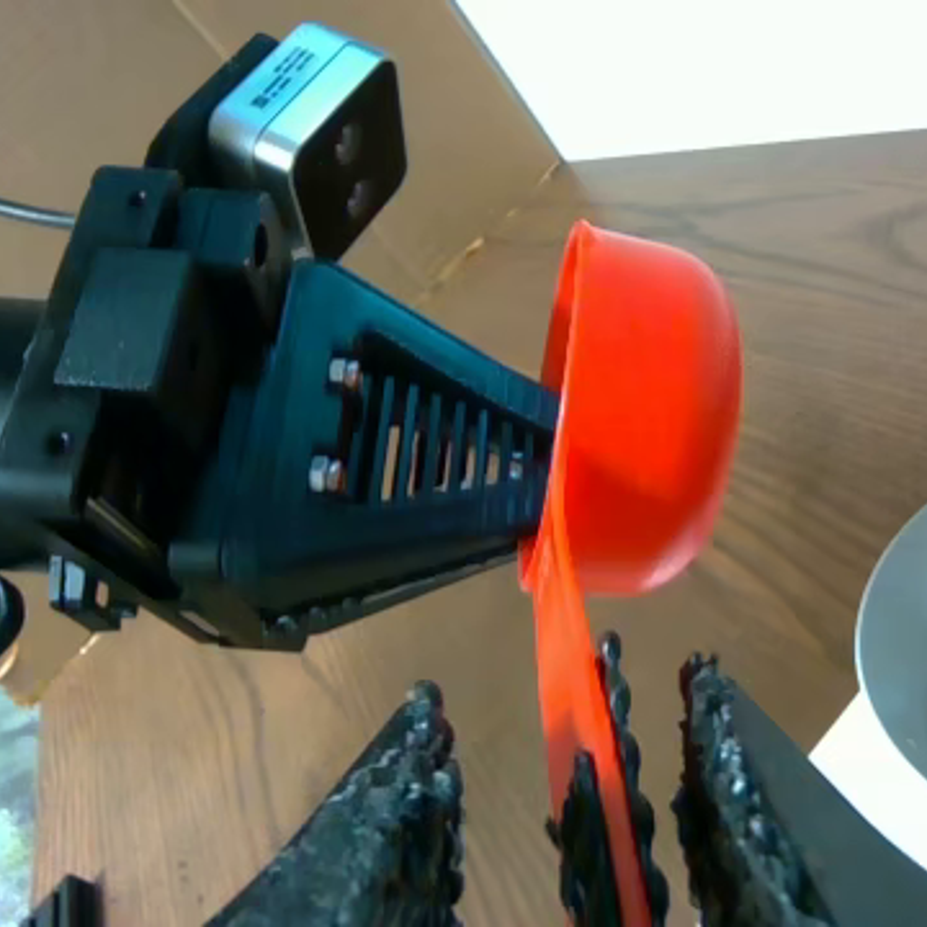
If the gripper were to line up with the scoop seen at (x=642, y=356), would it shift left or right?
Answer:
Right
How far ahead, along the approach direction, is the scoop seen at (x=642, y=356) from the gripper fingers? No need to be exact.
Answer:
5 cm
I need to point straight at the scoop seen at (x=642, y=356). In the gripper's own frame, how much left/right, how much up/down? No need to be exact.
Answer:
Right: 1 cm, up: 3 cm
